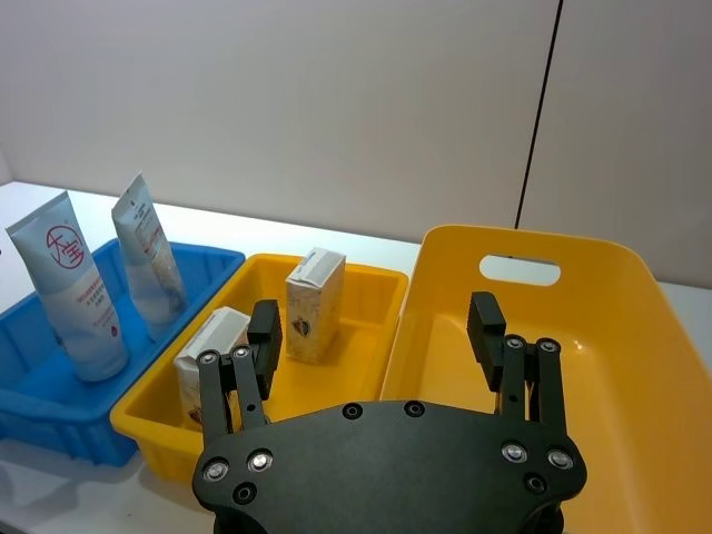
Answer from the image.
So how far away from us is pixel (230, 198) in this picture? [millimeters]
708
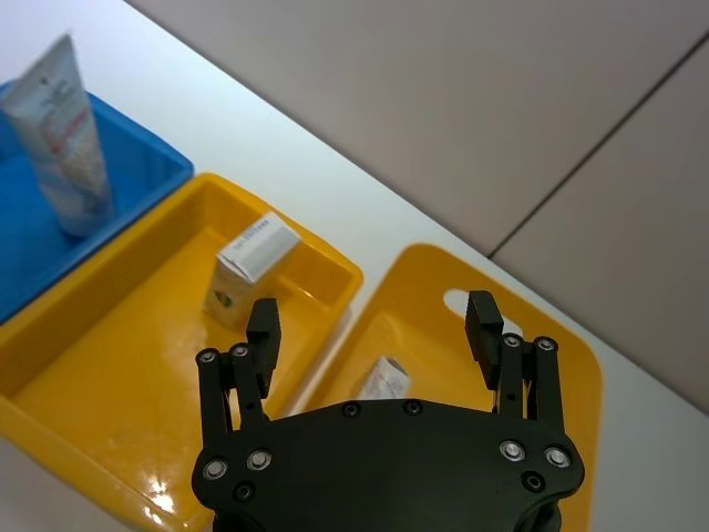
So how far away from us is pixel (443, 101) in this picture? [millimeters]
442
